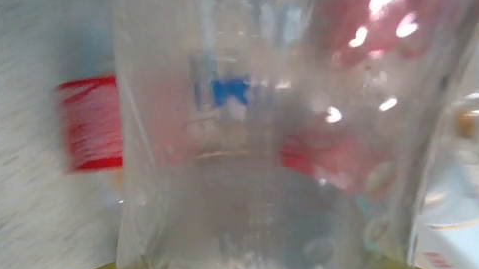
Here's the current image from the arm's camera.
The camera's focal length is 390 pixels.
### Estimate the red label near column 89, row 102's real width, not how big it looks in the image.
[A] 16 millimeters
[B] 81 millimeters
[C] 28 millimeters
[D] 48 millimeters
[C] 28 millimeters

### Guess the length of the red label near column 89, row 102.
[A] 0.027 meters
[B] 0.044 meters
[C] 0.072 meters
[B] 0.044 meters

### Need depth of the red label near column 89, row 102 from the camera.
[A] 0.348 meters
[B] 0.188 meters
[B] 0.188 meters

